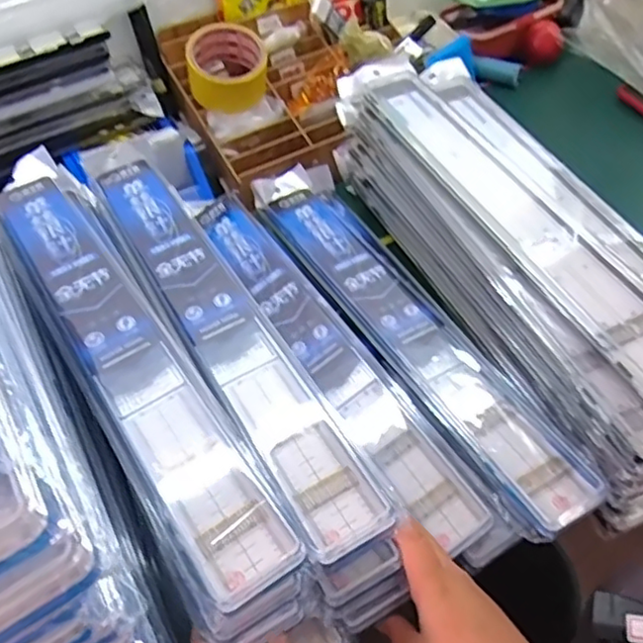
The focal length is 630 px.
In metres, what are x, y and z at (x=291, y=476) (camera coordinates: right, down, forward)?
(-0.019, 0.098, 0.401)

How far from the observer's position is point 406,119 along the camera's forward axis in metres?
0.60

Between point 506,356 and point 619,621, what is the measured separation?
8.25 inches

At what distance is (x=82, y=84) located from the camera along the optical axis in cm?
68.8

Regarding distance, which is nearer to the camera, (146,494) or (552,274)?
(146,494)

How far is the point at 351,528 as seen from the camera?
375 millimetres

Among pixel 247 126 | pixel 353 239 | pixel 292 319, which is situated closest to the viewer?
pixel 292 319

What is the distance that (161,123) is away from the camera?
75.1 centimetres

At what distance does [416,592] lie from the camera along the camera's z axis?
1.246 feet

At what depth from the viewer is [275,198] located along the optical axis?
71.5 centimetres

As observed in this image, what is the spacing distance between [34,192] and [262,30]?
0.37m

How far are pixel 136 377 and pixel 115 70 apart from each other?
460mm

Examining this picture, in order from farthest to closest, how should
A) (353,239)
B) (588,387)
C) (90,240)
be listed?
(353,239) > (90,240) > (588,387)

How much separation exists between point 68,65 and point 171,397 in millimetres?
442

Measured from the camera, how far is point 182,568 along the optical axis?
347 millimetres

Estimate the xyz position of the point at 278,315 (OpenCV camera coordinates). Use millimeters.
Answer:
(-40, -6, 582)

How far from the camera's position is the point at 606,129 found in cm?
80.0

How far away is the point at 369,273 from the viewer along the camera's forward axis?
1.963 feet

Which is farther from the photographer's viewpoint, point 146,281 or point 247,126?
point 247,126

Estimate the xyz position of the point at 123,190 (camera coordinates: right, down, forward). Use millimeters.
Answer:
(-187, -124, 596)

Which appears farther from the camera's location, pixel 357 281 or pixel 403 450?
pixel 357 281

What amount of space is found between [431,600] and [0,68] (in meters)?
0.65

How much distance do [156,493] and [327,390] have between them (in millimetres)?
198
